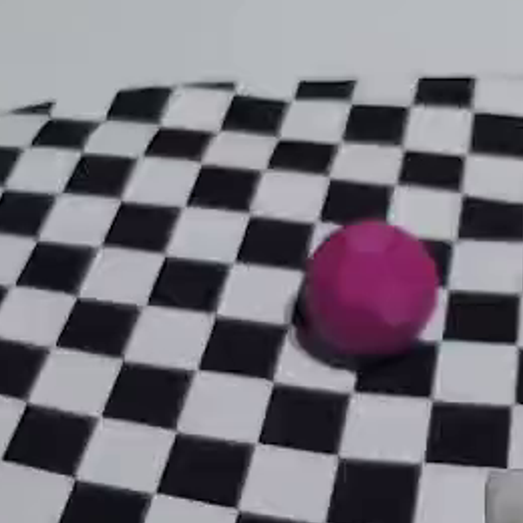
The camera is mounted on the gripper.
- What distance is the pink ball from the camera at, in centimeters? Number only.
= 26.5
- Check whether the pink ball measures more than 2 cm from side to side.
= yes
